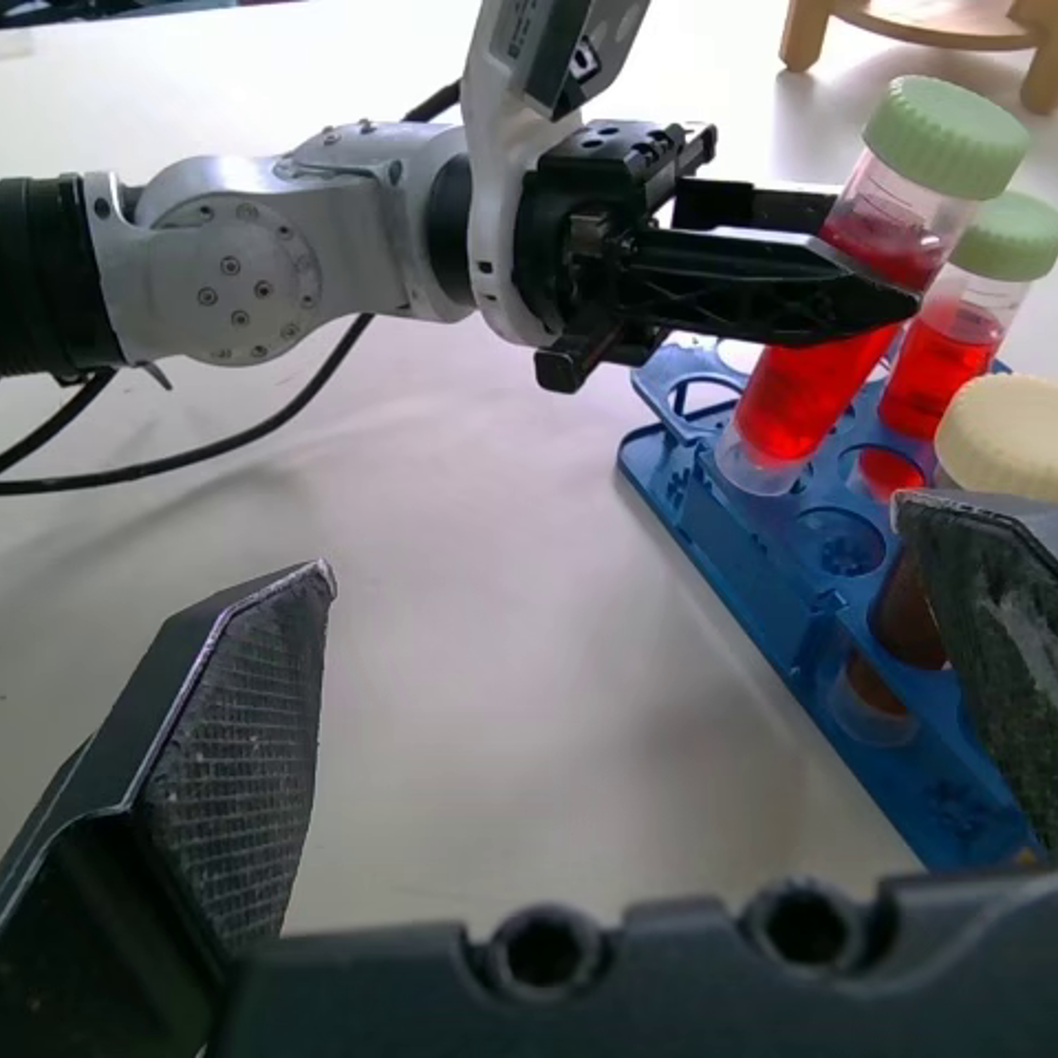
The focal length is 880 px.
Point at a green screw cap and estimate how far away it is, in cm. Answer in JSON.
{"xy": [957, 144], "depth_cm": 18.6}
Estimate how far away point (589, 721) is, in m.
0.265
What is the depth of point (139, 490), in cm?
30.7
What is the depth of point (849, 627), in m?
0.235
